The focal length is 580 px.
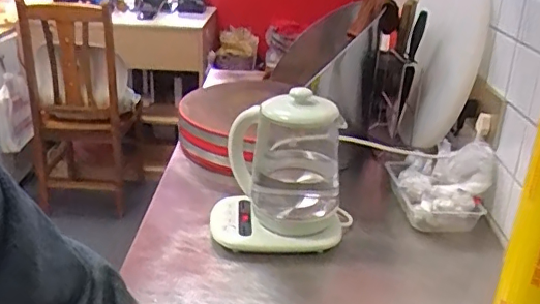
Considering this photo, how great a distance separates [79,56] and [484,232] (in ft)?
6.246

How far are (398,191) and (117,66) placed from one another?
1.791 metres

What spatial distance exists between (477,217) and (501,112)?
7.82 inches

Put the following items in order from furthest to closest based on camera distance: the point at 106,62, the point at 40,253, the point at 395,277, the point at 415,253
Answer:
the point at 106,62, the point at 415,253, the point at 395,277, the point at 40,253

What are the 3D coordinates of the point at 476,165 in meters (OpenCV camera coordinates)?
(0.390, 0.026, 1.085)

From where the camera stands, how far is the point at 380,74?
151.1 cm

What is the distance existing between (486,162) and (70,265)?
89.9 centimetres

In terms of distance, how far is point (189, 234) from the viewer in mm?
967

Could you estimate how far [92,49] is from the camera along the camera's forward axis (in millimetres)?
2410

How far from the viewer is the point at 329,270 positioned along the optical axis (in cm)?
90.5

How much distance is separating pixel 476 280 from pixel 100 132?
6.900 ft

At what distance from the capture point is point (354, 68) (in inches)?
49.15

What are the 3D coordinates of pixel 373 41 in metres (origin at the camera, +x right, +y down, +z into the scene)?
(0.223, -0.236, 1.233)

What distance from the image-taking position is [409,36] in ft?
4.368

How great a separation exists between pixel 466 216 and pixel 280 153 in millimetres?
353

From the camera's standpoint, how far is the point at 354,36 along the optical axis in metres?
1.227

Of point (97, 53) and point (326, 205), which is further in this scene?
point (97, 53)

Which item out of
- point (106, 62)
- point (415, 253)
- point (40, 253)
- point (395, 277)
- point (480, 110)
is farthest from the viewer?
point (106, 62)

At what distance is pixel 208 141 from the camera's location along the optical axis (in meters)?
1.210

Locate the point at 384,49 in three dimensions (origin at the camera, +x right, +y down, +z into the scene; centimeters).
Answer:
(29.8, -26.8, 150.0)

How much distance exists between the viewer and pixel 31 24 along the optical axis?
7.894 ft

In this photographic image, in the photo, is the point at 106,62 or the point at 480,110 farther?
the point at 106,62

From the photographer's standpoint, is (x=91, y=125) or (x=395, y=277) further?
(x=91, y=125)
